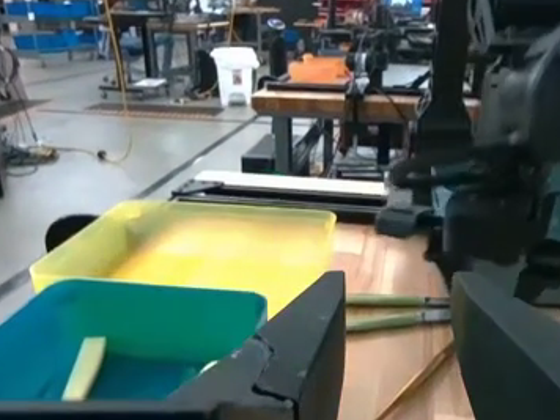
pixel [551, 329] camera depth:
0.071 m.
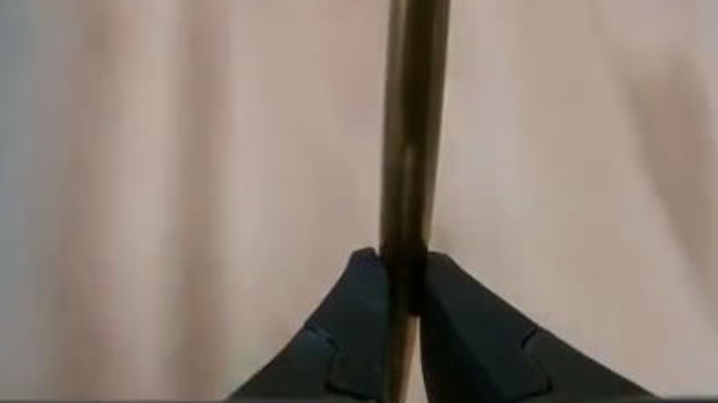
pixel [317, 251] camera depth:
0.246 m.
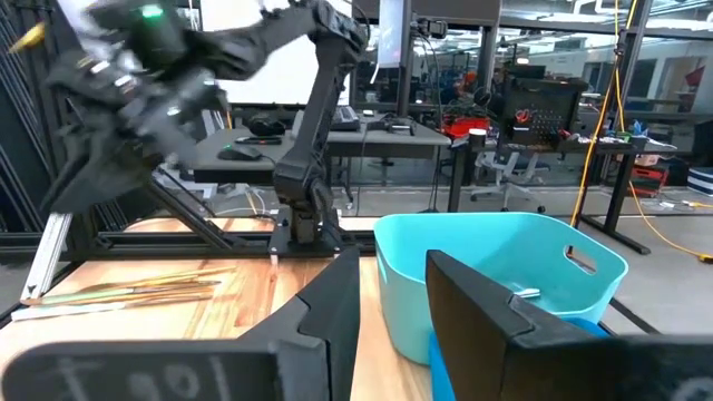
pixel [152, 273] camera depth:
0.562 m.
